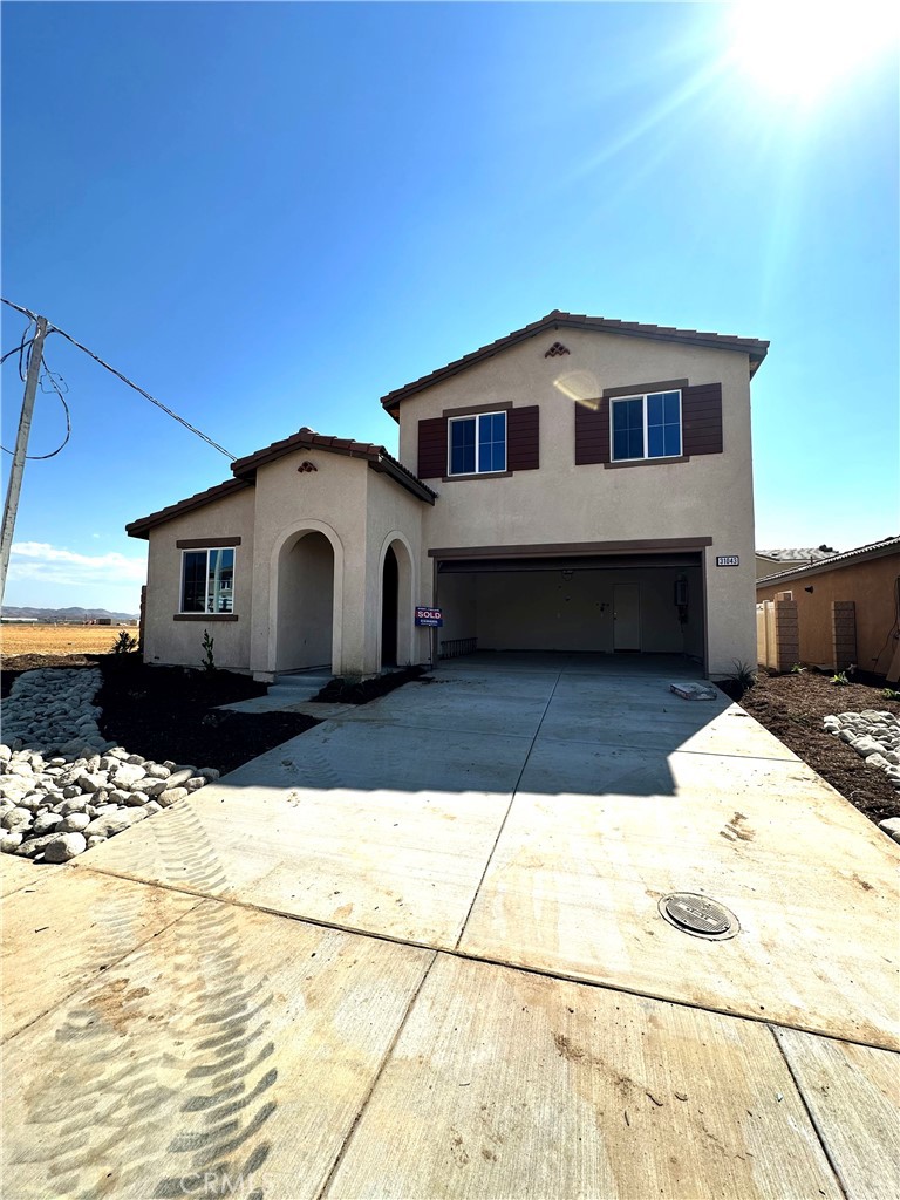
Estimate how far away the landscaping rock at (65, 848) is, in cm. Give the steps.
Opposite edges: (43, 856), (86, 839)
Physical span ~ 31.3 cm
Span in pixels = sqrt((86 - 43)**2 + (856 - 839)**2) = 46 px
Focal length ~ 500 px
Distance from the camera = focal length * physical span / span in pixels = 500 * 31.3 / 46 = 340.2 cm
